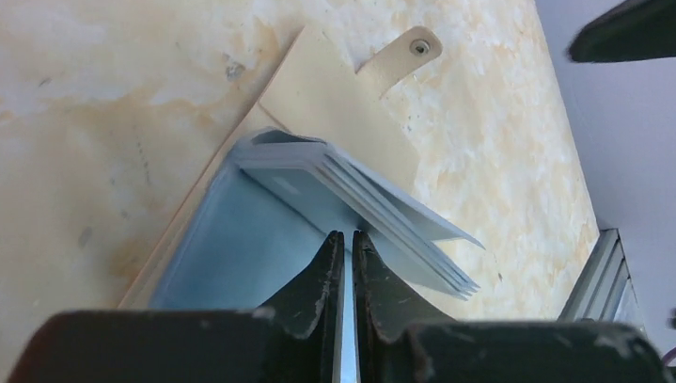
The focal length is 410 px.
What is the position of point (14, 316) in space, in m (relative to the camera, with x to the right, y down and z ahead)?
(-0.089, 0.034, 0.113)

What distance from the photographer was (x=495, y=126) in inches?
13.64

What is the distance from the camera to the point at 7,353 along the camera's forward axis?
0.365 ft

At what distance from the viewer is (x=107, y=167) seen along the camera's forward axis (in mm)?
135

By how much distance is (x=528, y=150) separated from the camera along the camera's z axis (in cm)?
39.1

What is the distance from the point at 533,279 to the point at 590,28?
28.4 centimetres

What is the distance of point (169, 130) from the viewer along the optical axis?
5.94 inches

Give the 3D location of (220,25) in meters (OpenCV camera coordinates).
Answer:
(-0.050, -0.070, 0.173)

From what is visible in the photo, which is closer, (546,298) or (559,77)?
(546,298)

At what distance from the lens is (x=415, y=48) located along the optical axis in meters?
0.22

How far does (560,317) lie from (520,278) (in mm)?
91

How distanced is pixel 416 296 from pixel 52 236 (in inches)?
4.25

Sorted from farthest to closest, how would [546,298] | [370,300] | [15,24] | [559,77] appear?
[559,77]
[546,298]
[15,24]
[370,300]

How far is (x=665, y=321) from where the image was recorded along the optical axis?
0.56m

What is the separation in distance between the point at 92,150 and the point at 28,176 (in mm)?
19

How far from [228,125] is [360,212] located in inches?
2.82

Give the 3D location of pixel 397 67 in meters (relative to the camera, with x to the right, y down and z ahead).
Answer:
(0.034, -0.071, 0.231)

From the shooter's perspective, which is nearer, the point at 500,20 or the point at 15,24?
the point at 15,24

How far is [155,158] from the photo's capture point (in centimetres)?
14.6

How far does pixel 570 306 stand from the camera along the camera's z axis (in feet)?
1.32

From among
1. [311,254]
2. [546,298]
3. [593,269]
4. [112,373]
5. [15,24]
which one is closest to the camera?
[112,373]

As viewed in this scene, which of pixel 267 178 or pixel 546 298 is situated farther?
pixel 546 298

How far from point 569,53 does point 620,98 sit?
492mm
